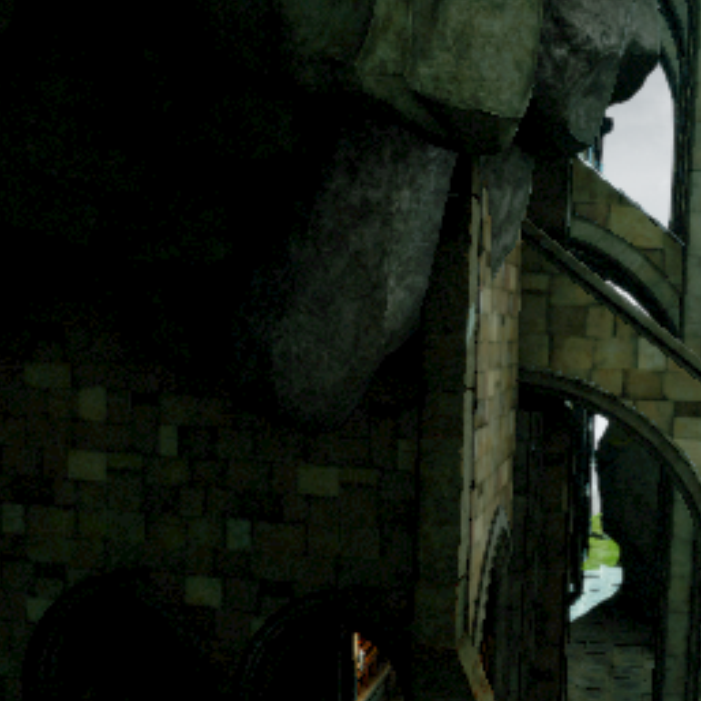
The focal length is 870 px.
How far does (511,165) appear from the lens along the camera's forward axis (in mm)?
11623

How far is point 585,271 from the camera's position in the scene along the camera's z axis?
14048 millimetres

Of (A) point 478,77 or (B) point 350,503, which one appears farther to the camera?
(B) point 350,503

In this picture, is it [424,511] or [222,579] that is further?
[222,579]

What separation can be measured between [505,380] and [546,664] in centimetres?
534

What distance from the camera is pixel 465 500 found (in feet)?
36.3

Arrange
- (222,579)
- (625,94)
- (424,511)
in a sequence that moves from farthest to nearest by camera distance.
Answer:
(625,94) → (222,579) → (424,511)

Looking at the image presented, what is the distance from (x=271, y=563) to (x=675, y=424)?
685 cm

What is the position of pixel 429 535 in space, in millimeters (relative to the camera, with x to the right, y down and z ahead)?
(1068, 2378, 11013)

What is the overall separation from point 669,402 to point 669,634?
6811mm

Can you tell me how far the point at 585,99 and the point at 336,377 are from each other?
4.88 metres

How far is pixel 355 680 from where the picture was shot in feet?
53.5

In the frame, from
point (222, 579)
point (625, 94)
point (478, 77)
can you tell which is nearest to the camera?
point (478, 77)

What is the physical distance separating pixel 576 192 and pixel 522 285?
15.9 ft

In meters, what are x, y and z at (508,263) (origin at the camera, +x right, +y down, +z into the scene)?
(2.50, -1.32, 13.29)

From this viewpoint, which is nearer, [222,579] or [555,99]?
[555,99]

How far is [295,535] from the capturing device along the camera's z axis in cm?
1173

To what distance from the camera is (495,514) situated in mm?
12909

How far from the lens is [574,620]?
80.5ft

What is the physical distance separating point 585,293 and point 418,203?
495 cm

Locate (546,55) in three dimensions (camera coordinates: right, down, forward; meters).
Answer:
(2.47, -3.59, 10.68)

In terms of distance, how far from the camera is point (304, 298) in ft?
34.5

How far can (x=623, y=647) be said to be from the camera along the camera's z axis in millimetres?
22335
